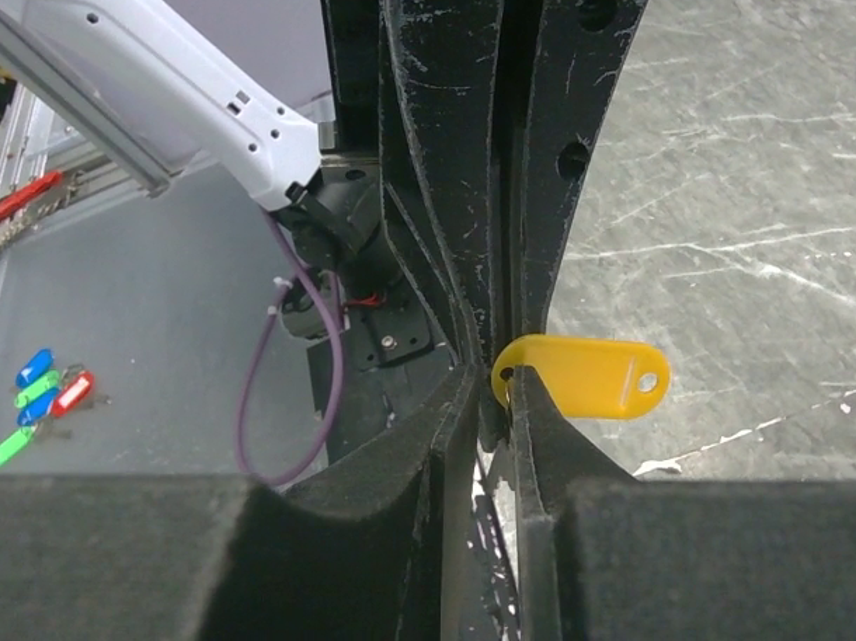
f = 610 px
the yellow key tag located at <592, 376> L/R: Right
